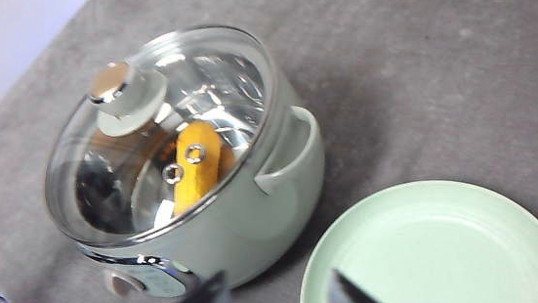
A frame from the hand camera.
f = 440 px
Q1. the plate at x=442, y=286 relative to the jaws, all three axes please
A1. 5.2 in to the right; 4.9 in down; 7.5 in forward.

